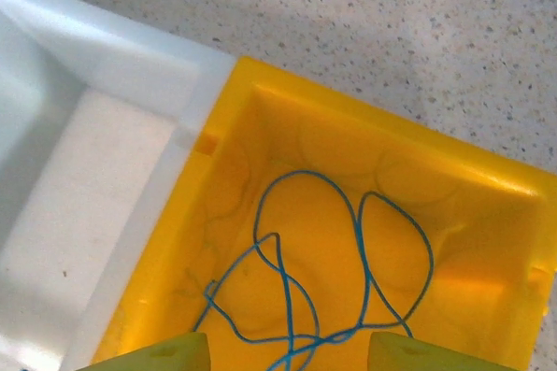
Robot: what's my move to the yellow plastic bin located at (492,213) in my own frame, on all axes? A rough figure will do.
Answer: Travel 8 cm to the right, 1 cm up and 6 cm forward.
